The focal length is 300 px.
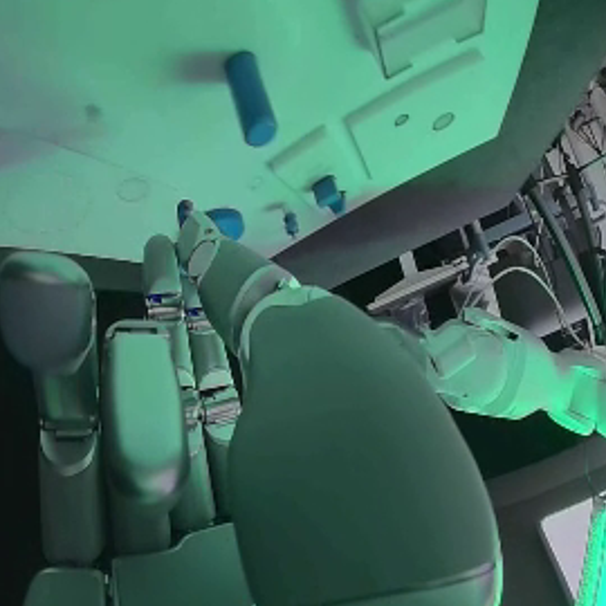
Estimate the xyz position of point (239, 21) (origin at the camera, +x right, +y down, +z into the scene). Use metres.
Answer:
(-0.027, -0.109, 0.121)

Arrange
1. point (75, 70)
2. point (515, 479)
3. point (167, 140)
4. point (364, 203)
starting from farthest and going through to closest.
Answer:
point (515, 479) → point (364, 203) → point (167, 140) → point (75, 70)

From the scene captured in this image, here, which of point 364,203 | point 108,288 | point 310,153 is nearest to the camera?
point 310,153

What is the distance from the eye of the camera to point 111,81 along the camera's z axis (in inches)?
4.47

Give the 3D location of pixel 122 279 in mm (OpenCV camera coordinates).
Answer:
(-206, -26, 307)

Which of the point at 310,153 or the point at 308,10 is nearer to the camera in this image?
the point at 308,10

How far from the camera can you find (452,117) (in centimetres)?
24.7

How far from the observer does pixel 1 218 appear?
0.131 m

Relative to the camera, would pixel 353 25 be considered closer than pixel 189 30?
No

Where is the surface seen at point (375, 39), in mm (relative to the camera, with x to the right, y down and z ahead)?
(40, -110, 135)

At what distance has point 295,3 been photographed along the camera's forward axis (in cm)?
12.4

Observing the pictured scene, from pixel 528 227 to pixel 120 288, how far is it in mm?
1628

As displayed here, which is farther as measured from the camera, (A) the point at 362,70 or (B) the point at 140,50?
(A) the point at 362,70

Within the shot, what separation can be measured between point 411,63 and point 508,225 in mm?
1462

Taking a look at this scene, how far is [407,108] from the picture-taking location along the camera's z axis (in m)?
0.218

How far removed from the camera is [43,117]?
0.105m

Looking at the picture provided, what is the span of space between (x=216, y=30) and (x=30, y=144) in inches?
4.23

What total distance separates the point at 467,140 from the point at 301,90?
0.230 m

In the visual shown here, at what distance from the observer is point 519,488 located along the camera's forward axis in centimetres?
249.3

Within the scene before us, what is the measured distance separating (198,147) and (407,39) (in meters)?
0.140

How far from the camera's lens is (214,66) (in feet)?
0.450

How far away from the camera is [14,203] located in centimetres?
13.1
